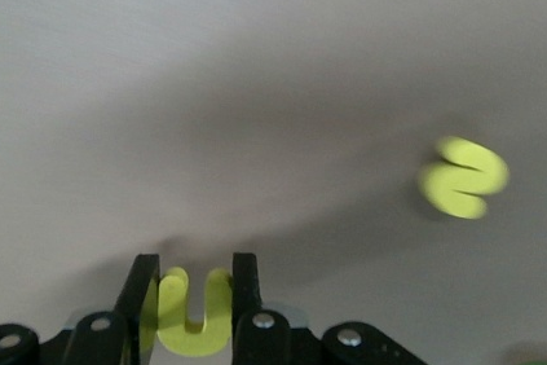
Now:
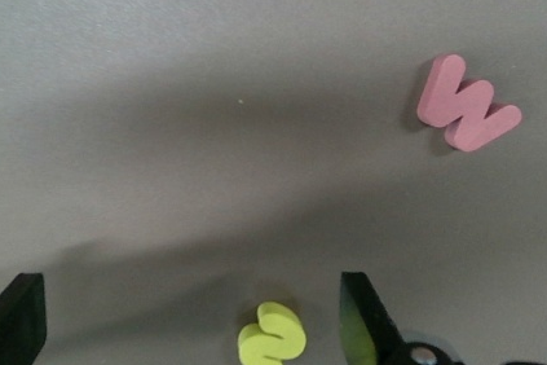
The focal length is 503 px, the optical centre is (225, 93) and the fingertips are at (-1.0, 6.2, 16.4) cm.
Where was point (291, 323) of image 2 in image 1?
[484, 155]
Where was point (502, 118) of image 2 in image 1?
out of view
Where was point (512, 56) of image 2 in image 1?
out of view
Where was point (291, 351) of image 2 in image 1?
[493, 185]
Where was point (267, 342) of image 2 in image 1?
[458, 175]
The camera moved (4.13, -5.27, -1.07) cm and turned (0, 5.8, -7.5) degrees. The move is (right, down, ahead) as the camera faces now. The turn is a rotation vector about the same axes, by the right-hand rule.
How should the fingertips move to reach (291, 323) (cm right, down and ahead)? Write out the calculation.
In image 1: (484, 155)
Lens distortion: small
Corrected for the turn = (484, 155) rotated by (0, -5.8, 7.5) degrees = (413, 181)
Shift in y = 181 - 323 = -142 px
Pixels from centre = 181 - 93 = 88 px
Depth = (focal length · move down - pixels from centre · move ahead) / shift = (503 · (-5.27) - 88 · (-1.07)) / (-142) = (-2650.81 - (-94.16)) / (-142) = -2556.65 / (-142) = 18.0 cm
Right of the camera = (x - centre x) · depth / focal length = (291 - 225) · 18.0 / 503 = 2.4 cm
Down from the camera = (y - centre y) · depth / focal length = (323 - 93) · 18.0 / 503 = 8.2 cm
Offset = (right, down, depth) - fingertips = (2.4, 8.2, 18.0) - (-1.0, 6.2, 16.4) = (3.4, 2.0, 1.6) cm
Would the fingertips close on that exact spot? no
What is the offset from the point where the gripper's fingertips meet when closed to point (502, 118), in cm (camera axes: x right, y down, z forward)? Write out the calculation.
In image 1: out of view, so can't triangulate
Depth ≈ 17.3 cm
Right of the camera = (x - centre x) · depth / focal length = (502 - 225) · 17.3 / 503 = 9.5 cm
Down from the camera = (y - centre y) · depth / focal length = (118 - 93) · 17.3 / 503 = 0.9 cm
Offset = (right, down, depth) - fingertips = (9.5, 0.9, 17.3) - (-1.0, 6.2, 16.4) = (10.5, -5.3, 0.9) cm
Would the fingertips close on that exact spot? no
